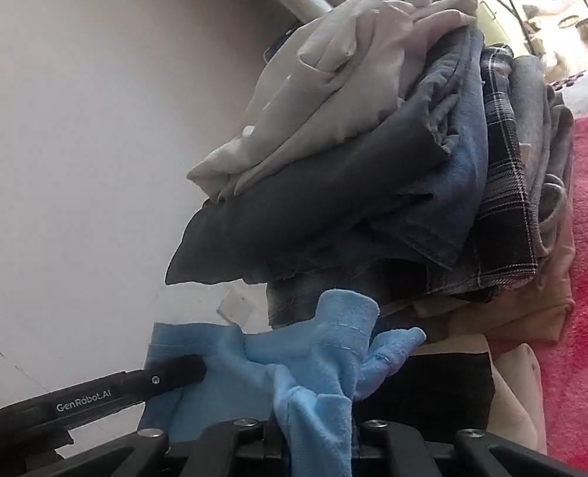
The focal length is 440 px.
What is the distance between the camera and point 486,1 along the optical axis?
157.4 centimetres

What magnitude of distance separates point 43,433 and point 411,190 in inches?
8.07

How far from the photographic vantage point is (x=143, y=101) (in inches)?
41.01

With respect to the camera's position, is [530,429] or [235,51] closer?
[530,429]

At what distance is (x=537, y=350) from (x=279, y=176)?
0.186m

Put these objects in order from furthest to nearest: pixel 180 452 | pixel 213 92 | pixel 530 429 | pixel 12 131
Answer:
pixel 213 92, pixel 12 131, pixel 530 429, pixel 180 452

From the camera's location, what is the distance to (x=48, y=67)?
921 millimetres

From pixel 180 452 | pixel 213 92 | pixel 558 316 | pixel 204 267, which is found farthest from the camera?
pixel 213 92

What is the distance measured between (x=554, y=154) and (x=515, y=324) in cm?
12.3

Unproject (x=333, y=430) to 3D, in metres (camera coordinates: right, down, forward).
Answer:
(0.009, 0.044, 0.094)

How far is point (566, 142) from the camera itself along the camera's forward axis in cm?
27.1

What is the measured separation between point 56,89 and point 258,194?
0.942 meters

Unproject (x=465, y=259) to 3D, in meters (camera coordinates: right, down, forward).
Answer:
(0.086, 0.009, 0.209)

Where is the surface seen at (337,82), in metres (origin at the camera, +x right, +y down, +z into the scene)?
(0.022, -0.084, 0.225)

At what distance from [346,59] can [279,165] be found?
0.074 m

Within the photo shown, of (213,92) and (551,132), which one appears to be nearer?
(551,132)

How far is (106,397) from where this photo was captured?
200mm

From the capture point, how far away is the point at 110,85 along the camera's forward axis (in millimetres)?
1001

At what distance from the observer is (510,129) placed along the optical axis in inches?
8.61

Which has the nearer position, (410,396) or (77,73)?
(410,396)

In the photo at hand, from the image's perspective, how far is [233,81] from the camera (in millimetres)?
1188

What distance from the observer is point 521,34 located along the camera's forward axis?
5.514ft

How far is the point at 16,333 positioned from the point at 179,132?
24.51 inches
